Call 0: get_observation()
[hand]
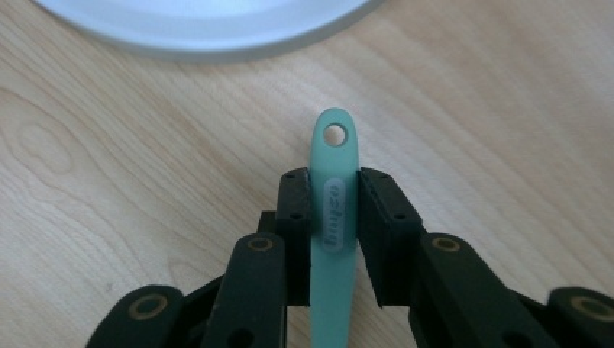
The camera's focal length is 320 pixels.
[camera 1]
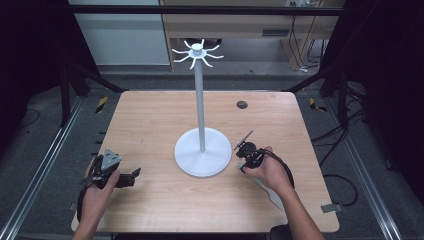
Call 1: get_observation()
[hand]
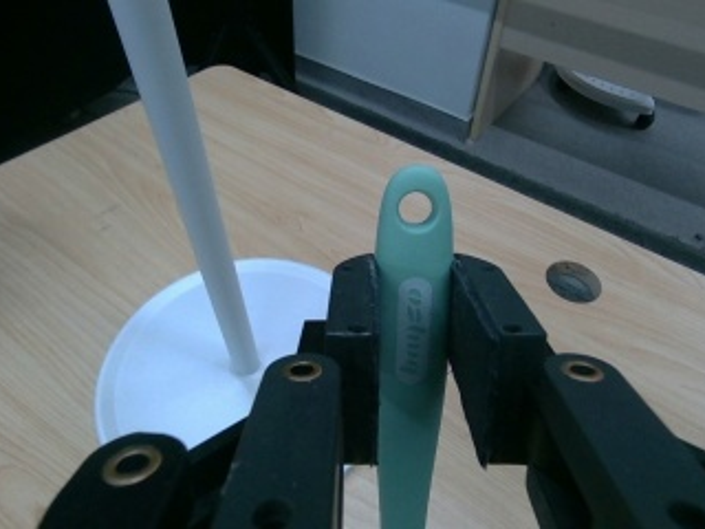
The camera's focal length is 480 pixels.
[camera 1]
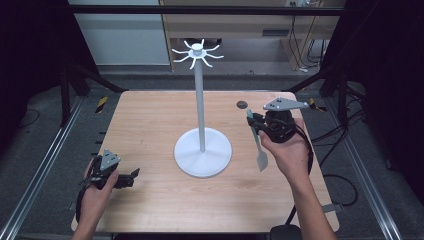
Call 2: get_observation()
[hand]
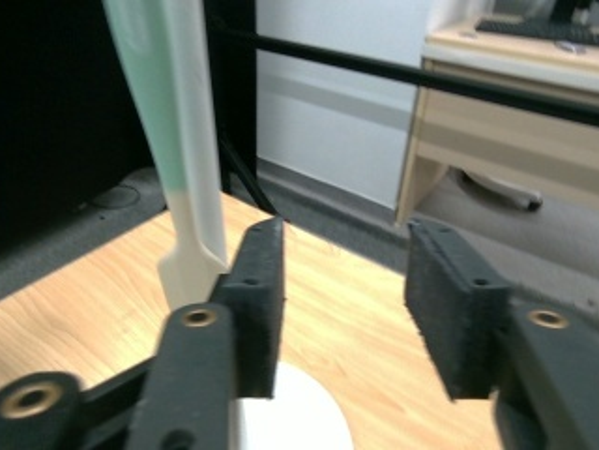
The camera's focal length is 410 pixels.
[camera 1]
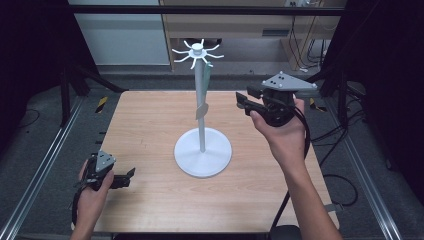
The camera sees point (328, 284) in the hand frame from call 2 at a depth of 573 mm.
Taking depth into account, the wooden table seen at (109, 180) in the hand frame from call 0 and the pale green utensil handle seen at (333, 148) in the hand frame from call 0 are 89 mm apart.
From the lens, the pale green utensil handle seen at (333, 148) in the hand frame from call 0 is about 96 mm away.
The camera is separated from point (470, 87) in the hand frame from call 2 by 974 mm.
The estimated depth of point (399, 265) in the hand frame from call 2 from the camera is 1531 mm.
